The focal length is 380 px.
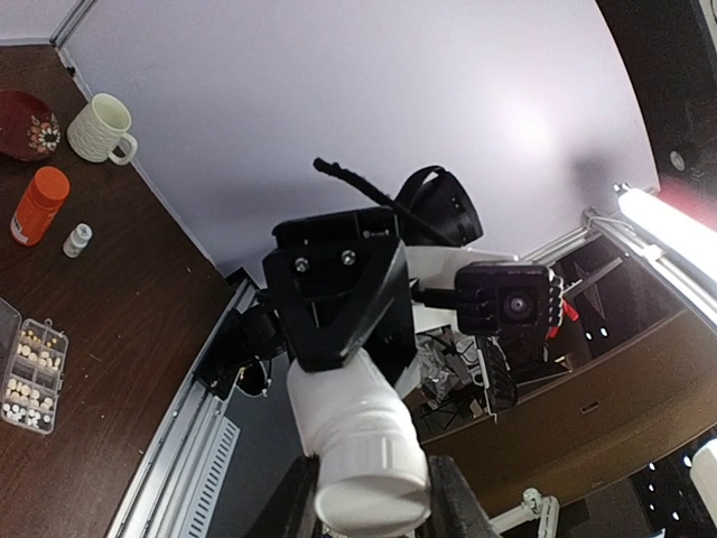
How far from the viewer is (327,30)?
572 millimetres

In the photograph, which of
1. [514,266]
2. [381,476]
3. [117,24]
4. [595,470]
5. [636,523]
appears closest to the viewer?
[381,476]

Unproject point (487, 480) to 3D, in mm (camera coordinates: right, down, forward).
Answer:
(894, 1501, 2472)

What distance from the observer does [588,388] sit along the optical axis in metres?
2.454

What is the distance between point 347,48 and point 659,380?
2876mm

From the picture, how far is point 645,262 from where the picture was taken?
506 mm

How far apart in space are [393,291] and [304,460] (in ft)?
0.276

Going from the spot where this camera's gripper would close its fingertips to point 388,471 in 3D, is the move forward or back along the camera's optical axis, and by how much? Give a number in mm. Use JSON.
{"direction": "back", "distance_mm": 19}

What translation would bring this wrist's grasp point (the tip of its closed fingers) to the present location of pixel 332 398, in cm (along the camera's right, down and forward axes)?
(-1.1, -2.1, 0.6)

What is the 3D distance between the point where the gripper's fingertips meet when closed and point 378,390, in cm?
2.4

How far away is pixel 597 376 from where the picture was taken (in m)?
2.469

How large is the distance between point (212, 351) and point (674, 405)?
2.849m

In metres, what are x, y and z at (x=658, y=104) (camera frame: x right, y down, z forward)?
(1.732, -1.050, 1.632)

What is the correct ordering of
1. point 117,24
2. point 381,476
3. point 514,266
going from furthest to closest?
point 117,24 → point 514,266 → point 381,476

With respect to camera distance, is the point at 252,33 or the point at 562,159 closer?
the point at 252,33

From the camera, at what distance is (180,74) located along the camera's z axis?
604 mm

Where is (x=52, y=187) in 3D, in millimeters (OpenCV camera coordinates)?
(-376, -110, 330)

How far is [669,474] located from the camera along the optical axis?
2965 mm

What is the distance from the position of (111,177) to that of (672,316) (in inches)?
134.18

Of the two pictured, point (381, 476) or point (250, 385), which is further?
point (250, 385)

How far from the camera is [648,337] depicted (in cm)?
236.5

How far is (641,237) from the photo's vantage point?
540 mm

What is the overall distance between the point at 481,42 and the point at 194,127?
571mm

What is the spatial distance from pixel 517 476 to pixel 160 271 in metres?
2.706

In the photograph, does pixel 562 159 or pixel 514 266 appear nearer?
pixel 514 266

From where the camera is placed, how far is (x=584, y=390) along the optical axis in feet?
8.102

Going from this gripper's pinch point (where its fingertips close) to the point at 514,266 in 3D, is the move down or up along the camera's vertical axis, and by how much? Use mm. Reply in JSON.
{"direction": "up", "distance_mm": 60}
